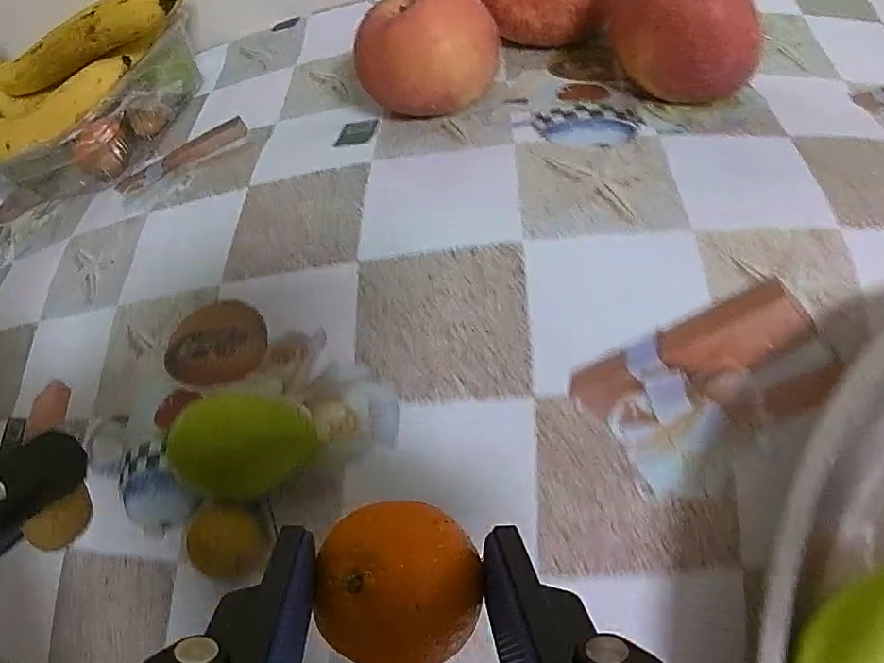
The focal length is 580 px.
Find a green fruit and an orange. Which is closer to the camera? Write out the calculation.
Green fruit: pixel (230, 446), depth ≈ 18.3 cm
Orange: pixel (398, 591), depth ≈ 10.6 cm
Depths: 10.6 < 18.3
Closer: orange
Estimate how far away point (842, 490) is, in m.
0.14
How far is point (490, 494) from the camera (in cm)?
18.3
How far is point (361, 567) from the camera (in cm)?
10.9
